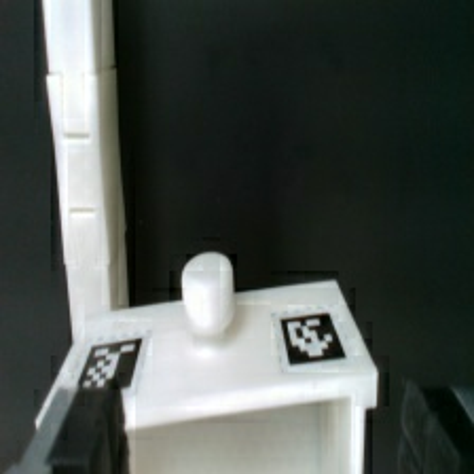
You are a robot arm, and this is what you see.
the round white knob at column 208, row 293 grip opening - 18 millimetres
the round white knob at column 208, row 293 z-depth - 113 millimetres
